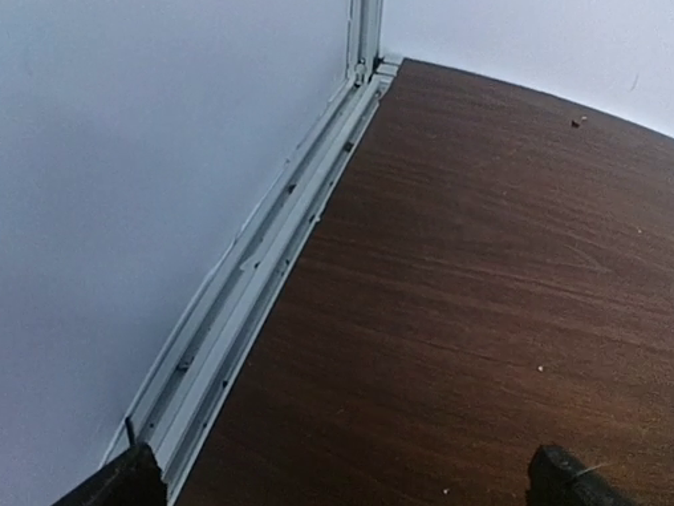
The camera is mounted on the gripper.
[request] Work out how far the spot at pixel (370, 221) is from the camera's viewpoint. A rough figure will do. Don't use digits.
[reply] twenty-nine centimetres
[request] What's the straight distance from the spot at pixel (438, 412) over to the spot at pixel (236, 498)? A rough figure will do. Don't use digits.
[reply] ten centimetres
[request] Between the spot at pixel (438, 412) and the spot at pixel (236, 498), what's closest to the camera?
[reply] the spot at pixel (236, 498)
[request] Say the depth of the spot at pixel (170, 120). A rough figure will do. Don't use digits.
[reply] twenty centimetres
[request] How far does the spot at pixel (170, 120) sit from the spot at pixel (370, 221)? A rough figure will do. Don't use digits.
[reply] fourteen centimetres
